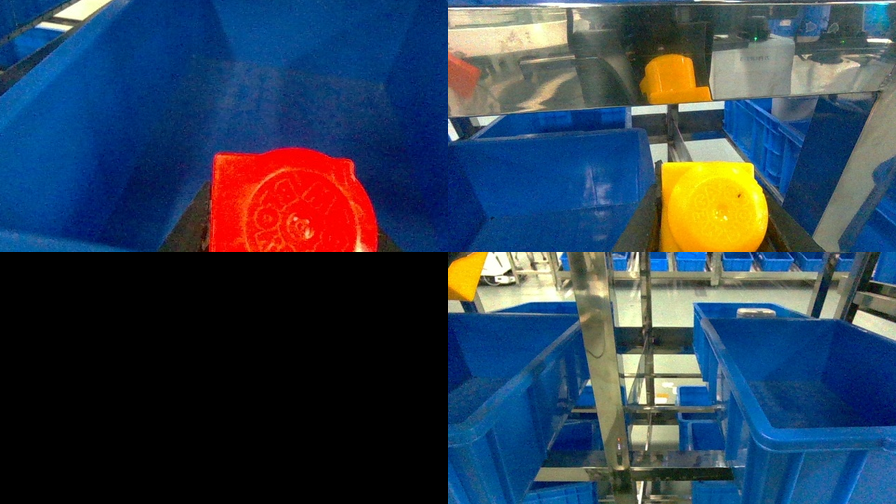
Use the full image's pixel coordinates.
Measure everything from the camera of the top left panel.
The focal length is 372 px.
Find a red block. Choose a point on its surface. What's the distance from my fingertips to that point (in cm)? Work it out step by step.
Where the fingertips would meet: pixel (272, 194), depth ≈ 10.1 cm
Red block: pixel (291, 229), depth ≈ 7.1 cm
Ahead = object depth - fingertip depth = 7.1 - 10.1 = -3.0 cm
Right of the fingertips ≈ 0.1 cm
Down from the fingertips ≈ 0.0 cm
Straight-line distance = sqrt(ahead^2 + right^2 + down^2) = sqrt((-3.0)^2 + 0.1^2 + 0.0^2) = 3.0 cm
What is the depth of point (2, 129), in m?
0.191
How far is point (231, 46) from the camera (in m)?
0.590
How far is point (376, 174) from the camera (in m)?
0.429
